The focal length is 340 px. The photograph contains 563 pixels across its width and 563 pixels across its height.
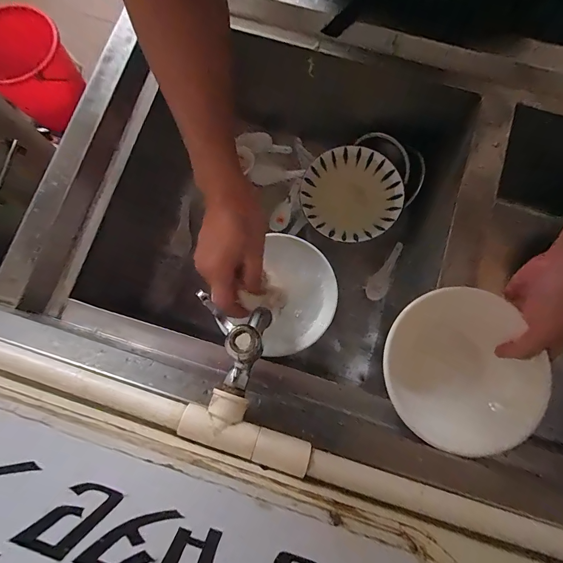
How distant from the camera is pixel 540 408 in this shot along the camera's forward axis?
1.136 ft

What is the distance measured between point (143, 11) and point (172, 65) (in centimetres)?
4.6

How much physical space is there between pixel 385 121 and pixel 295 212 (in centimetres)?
25.8

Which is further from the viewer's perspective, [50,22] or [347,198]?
[50,22]

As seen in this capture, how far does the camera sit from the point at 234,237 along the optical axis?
13.78 inches

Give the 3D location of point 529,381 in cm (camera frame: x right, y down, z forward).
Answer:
(26.5, 10.7, 36.1)

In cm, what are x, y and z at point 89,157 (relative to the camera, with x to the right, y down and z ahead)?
(-25.5, -16.4, 44.6)

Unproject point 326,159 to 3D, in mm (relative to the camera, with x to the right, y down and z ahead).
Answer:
(88, -240, 662)

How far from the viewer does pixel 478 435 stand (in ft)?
1.193

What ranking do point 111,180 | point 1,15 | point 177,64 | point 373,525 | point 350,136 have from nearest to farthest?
1. point 373,525
2. point 177,64
3. point 111,180
4. point 350,136
5. point 1,15

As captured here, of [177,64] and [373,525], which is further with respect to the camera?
[177,64]

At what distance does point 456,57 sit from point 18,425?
0.698 m

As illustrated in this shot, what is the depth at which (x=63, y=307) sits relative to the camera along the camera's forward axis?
1.402 ft

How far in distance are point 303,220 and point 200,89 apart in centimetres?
37.6

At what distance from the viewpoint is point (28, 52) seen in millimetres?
1012

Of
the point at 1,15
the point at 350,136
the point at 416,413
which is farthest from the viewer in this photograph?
the point at 1,15

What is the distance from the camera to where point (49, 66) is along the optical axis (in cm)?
106.2

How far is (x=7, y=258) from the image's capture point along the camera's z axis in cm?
40.8

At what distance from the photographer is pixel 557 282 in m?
0.352

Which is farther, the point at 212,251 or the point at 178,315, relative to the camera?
the point at 178,315

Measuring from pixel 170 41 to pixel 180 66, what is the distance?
21 millimetres

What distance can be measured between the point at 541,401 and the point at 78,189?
594 millimetres

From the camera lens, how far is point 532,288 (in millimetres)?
367
